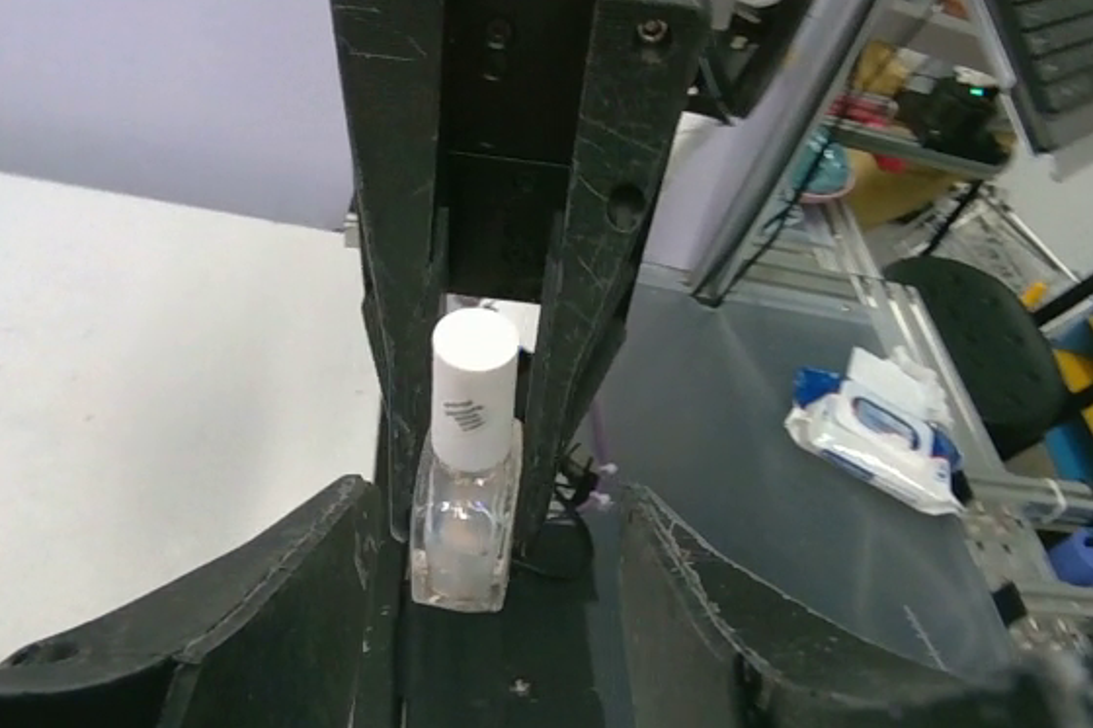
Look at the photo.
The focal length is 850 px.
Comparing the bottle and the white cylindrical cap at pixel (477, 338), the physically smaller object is the white cylindrical cap.
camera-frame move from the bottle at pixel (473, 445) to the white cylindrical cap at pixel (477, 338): 0.1 inches to the right, 0.8 inches up and 0.5 inches back
